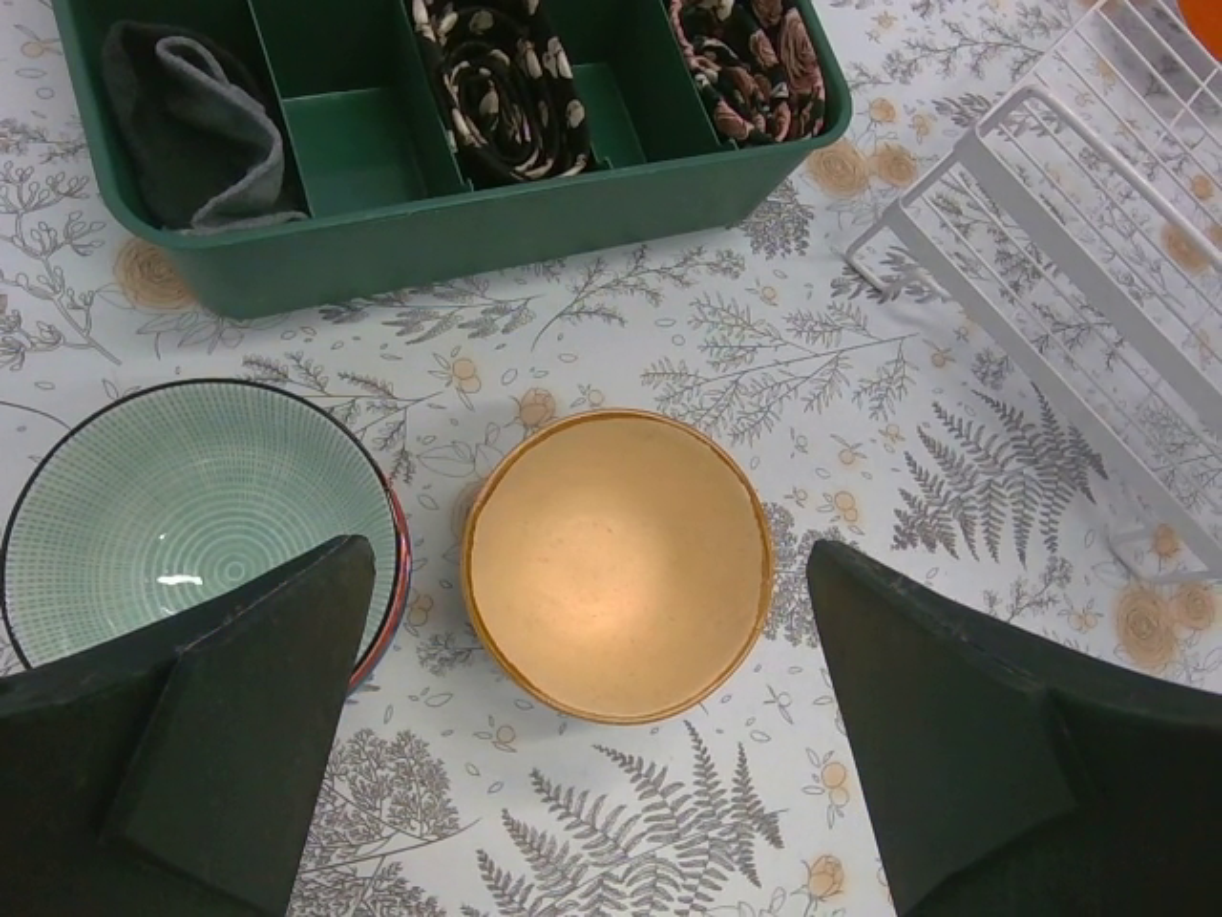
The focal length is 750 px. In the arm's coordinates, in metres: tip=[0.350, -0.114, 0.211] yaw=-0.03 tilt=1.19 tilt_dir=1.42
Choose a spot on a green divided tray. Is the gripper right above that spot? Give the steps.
Green divided tray: at (440, 134)
Going straight down, the gripper lands at: (497, 614)
Gap right in the picture ≈ -0.032 m
Gap up in the picture ≈ 0.193 m
Picture right, in the arm's axes = (cos(yaw), sin(yaw)) = (cos(-0.03), sin(-0.03)) = (1.000, -0.030)
Picture up, in the arm's axes = (-sin(yaw), cos(yaw)) = (0.030, 1.000)
Move = gap right × picture right + gap up × picture up = -0.032 × (1.000, -0.030) + 0.193 × (0.030, 1.000) = (-0.026, 0.194) m
New position = tip + move = (0.350, -0.114) + (-0.026, 0.194) = (0.324, 0.080) m
Length of the move = √((-0.026)² + 0.194²) = 0.196 m
Lined up (within 0.02 m)? 0.196 ≥ 0.02, so no
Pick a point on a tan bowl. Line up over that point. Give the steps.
Tan bowl: at (617, 564)
Going straight down, the gripper lands at: (497, 614)
Gap right in the picture ≈ 0.055 m
Gap up in the picture ≈ 0.026 m
Picture right, in the arm's axes = (cos(yaw), sin(yaw)) = (cos(-0.03), sin(-0.03)) = (1.000, -0.030)
Picture up, in the arm's axes = (-sin(yaw), cos(yaw)) = (0.030, 1.000)
Move = gap right × picture right + gap up × picture up = 0.055 × (1.000, -0.030) + 0.026 × (0.030, 1.000) = (0.056, 0.024) m
New position = tip + move = (0.350, -0.114) + (0.056, 0.024) = (0.406, -0.090) m
Length of the move = √(0.056² + 0.024²) = 0.061 m
Lined up to begin with (within 0.02 m)? 0.061 ≥ 0.02, so no
